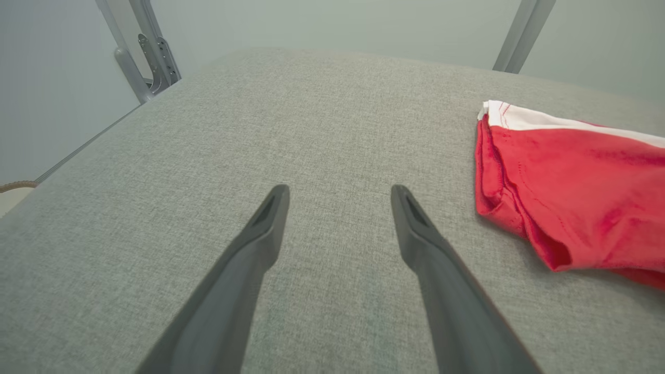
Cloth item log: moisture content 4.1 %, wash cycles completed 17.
Query: depth of the spot at (x=411, y=137) relative to the spot at (x=523, y=209), how much more
Tell me briefly.
Result: I'd say 6.6 centimeters.
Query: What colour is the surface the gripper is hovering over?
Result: The surface is grey.
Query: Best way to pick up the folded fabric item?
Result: Pinch a loose edge gently
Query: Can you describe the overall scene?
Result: Two dark gripper fingers point out over a wide surface covered in a woven-looking material. A folded red and white cloth item lies on the right side. Behind the surface are a pale wall and some metal frame parts.
Query: How far off is the spot at (x=455, y=272) from whoever took this picture? Tell me briefly.
Result: About 6.8 centimeters.
Query: Tell me the distance between the camera and the spot at (x=367, y=220). Tell me briefly.
Result: Its depth is about 16.4 centimeters.
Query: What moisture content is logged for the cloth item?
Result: The logged moisture content is 4.1 %.
Query: I need the depth offset of the spot at (x=433, y=29) relative to the garment near (x=581, y=197), please. Tell me briefly.
Result: The spot at (x=433, y=29) is 43.7 centimeters farther back.
